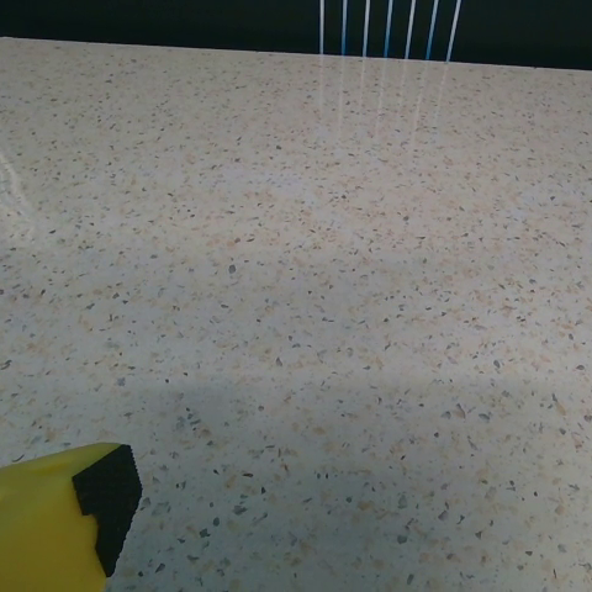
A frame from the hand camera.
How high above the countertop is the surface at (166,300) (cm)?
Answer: 0.0 centimeters
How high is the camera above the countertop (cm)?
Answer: 16.5 centimeters
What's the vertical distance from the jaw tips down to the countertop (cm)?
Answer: 7.3 centimeters
